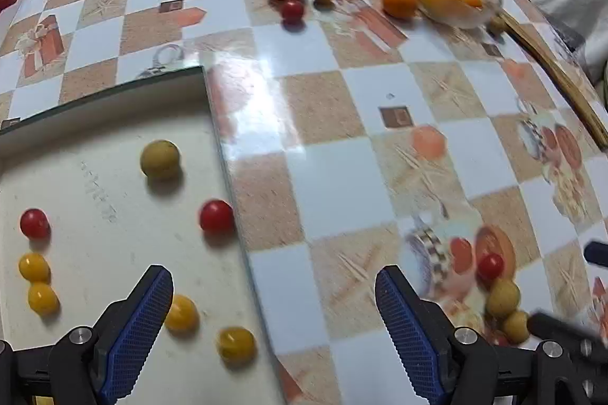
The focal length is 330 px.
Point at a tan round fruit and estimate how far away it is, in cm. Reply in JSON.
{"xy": [160, 159], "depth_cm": 19.6}
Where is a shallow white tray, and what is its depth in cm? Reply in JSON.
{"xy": [213, 118], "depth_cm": 21.6}
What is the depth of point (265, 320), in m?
0.182
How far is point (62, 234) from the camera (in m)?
0.196
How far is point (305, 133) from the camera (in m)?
0.233
